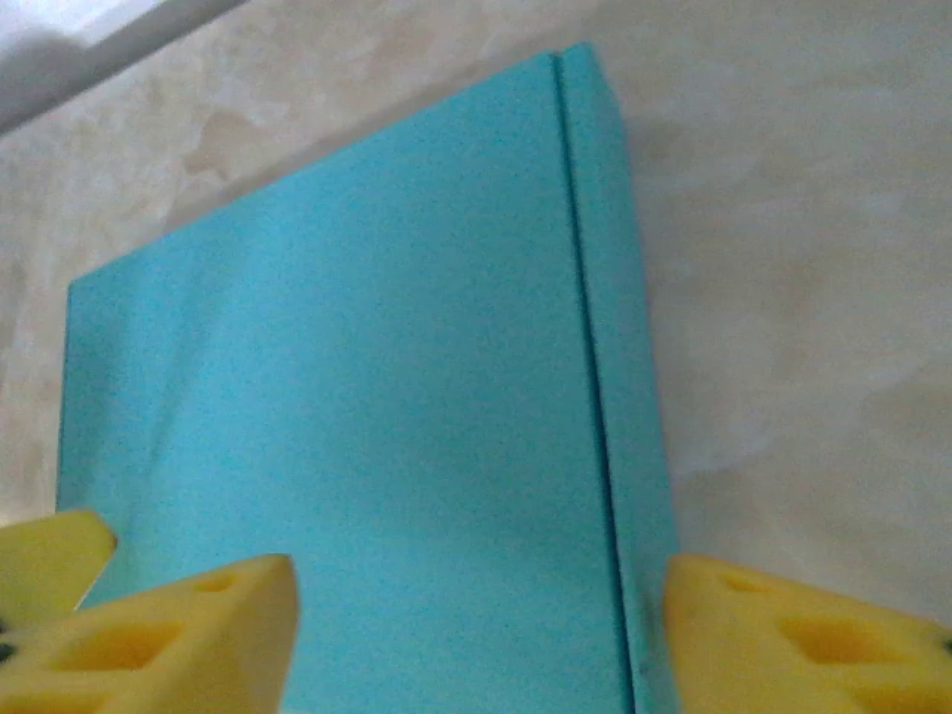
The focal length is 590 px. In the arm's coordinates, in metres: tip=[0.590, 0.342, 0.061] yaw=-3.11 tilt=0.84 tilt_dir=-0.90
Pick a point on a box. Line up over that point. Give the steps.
Box: pixel (357, 372)
Going straight down, the gripper lands at: (506, 577)
Offset right in the picture ≈ -0.035 m
Offset up in the picture ≈ 0.039 m
Picture right, in the arm's axes = (cos(yaw), sin(yaw)) = (cos(-3.11), sin(-3.11)) = (-1.000, -0.032)
Picture up, in the arm's axes = (-sin(yaw), cos(yaw)) = (0.032, -1.000)
Move = offset right × picture right + offset up × picture up = -0.035 × (-1.000, -0.032) + 0.039 × (0.032, -1.000) = (0.036, -0.038) m
Target = tip + move = (0.590, 0.342) + (0.036, -0.038) = (0.626, 0.304) m
Distance to move = √(0.036² + (-0.038)²) = 0.052 m
Lined up to begin with (within 0.02 m)? 0.052 ≥ 0.02, so no
